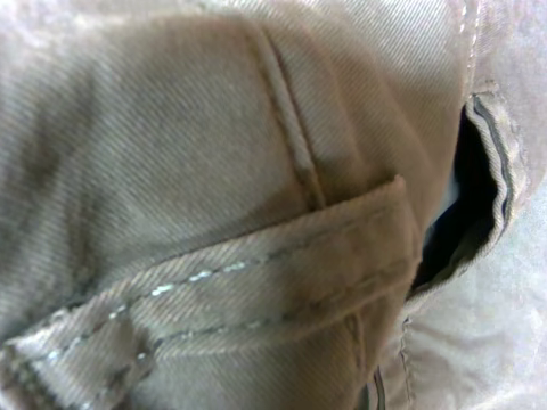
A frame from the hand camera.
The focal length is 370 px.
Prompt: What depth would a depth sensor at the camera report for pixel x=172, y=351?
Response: Seen from the camera, pixel x=172, y=351 lies at a depth of 64 millimeters.

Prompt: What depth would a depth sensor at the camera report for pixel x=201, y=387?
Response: Seen from the camera, pixel x=201, y=387 lies at a depth of 65 millimeters.

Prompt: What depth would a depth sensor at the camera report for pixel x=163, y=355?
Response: Seen from the camera, pixel x=163, y=355 lies at a depth of 64 millimeters.

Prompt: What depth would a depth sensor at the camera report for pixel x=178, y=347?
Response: Seen from the camera, pixel x=178, y=347 lies at a depth of 64 millimeters.

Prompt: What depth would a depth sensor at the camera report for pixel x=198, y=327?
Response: Seen from the camera, pixel x=198, y=327 lies at a depth of 64 millimeters.

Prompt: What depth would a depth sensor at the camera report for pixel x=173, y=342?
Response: Seen from the camera, pixel x=173, y=342 lies at a depth of 64 millimeters.

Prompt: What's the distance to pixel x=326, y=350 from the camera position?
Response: The range from the camera to pixel x=326, y=350 is 71 millimeters.

